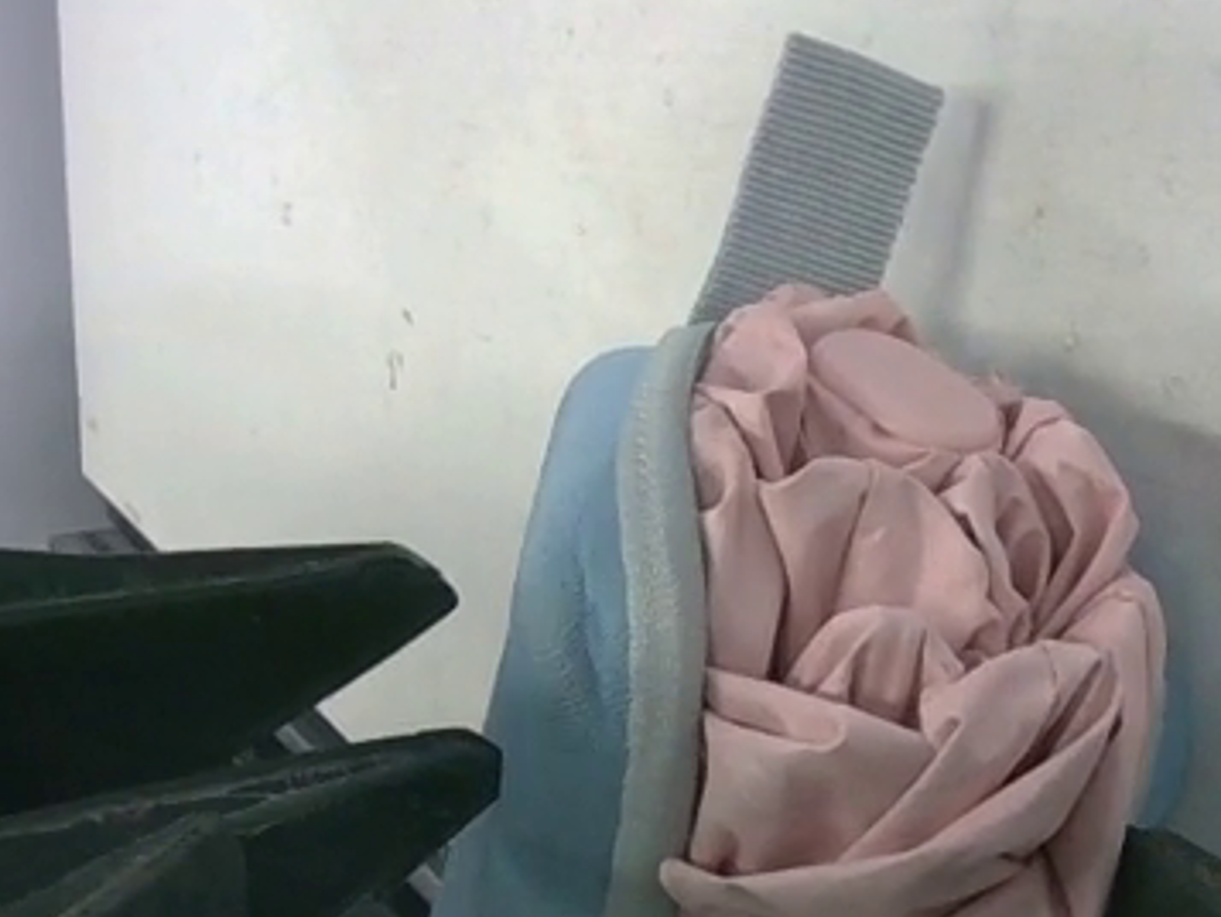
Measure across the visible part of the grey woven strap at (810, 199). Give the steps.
Actual span ~ 2.1 cm
Endpoints: (744, 176), (899, 230)
Span in the image = sqrt((899 - 744)**2 + (230 - 176)**2) = 164 px
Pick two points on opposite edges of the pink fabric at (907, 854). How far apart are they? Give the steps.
Actual span ~ 3.8 cm
Endpoints: (697, 831), (1108, 877)
Span in the image = sqrt((1108 - 697)**2 + (877 - 831)**2) = 414 px
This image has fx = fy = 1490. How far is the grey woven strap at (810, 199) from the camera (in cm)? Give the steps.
Distance = focal length * actual span / span in the image = 1490 * 2.1 / 164 = 19.1 cm
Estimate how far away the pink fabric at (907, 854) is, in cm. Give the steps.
Distance = focal length * actual span / span in the image = 1490 * 3.8 / 414 = 13.7 cm
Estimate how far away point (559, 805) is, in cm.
15.7
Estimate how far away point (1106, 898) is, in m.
0.140
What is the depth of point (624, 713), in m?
0.142
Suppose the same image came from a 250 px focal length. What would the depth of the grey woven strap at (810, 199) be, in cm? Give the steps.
Distance = focal length * actual span / span in the image = 250 * 2.1 / 164 = 3.2 cm
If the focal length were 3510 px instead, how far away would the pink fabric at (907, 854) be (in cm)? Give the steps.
Distance = focal length * actual span / span in the image = 3510 * 3.8 / 414 = 32.2 cm
